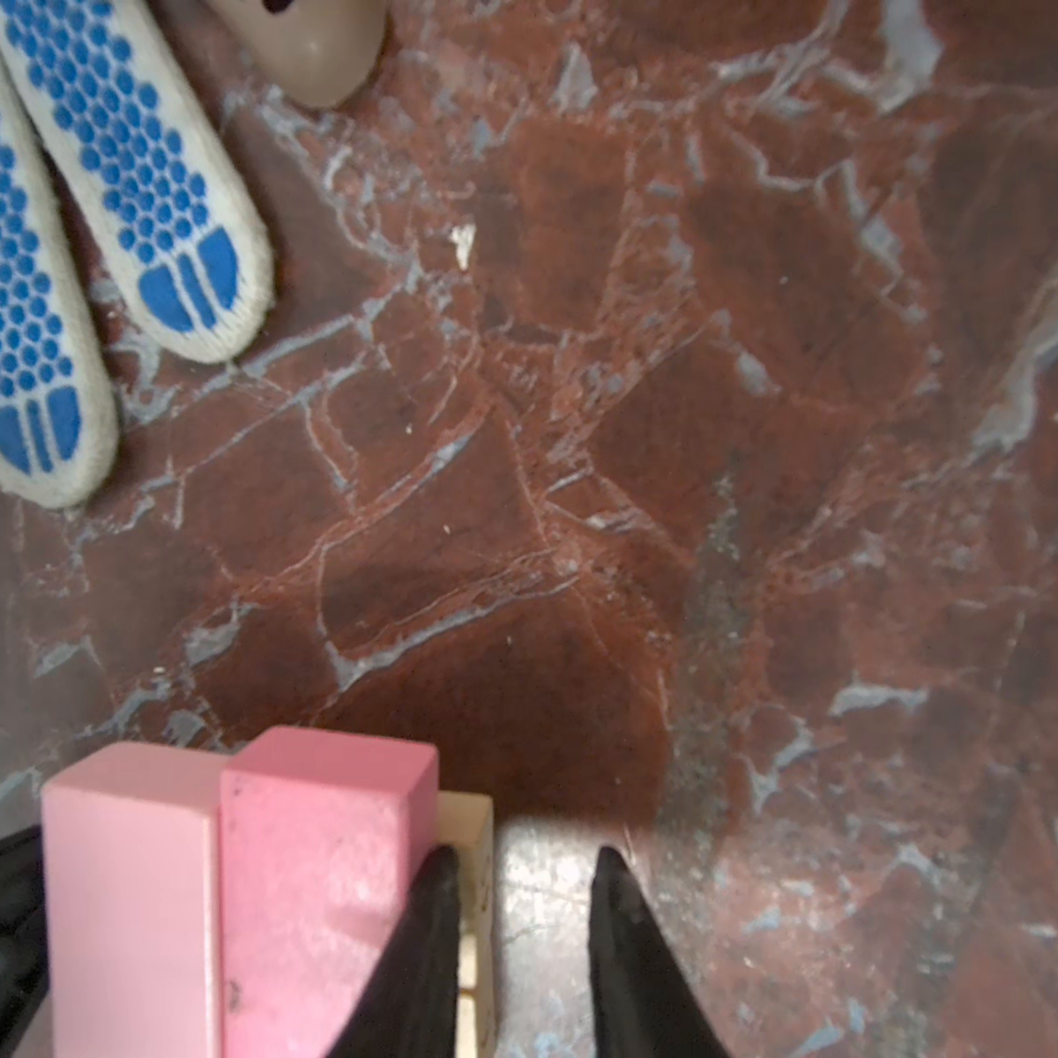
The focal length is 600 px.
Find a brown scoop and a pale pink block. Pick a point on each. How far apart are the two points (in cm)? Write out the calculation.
Brown scoop: pixel (313, 41), depth ≈ 9.2 cm
Pale pink block: pixel (324, 799), depth ≈ 8.3 cm
Offset in the image plane ≈ 10.6 cm
Depth offset = 9.2 - 8.3 = 0.9 cm
Distance = √(offset in the image plane² + depth offset²) = √(10.6² + 0.9²) = 10.6 cm
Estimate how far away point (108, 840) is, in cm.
8.9
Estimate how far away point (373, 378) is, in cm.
10.6
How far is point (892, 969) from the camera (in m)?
0.10
